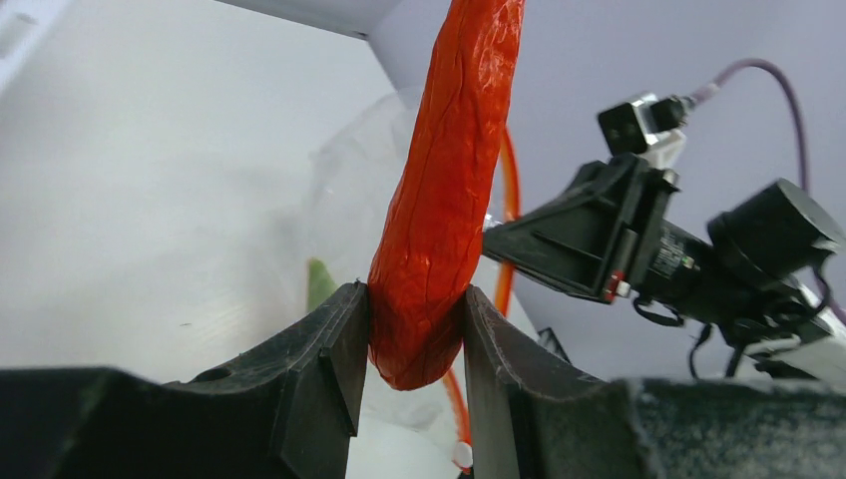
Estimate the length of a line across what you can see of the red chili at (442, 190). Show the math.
Real size ≈ 2.6 cm
Edges: (399, 181), (488, 200)
Size in the image = √((488 − 399)² + (200 − 181)²) = 91 px
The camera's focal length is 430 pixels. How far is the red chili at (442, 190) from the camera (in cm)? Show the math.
Distance from the camera = focal length × real size ÷ size in the image = 430 × 2.6 ÷ 91 = 12.3 cm
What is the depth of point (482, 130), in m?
0.119
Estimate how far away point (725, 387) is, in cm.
3.3
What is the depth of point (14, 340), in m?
0.280
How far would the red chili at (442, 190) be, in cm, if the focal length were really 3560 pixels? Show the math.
Distance from the camera = focal length × real size ÷ size in the image = 3560 × 2.6 ÷ 91 = 101.7 cm
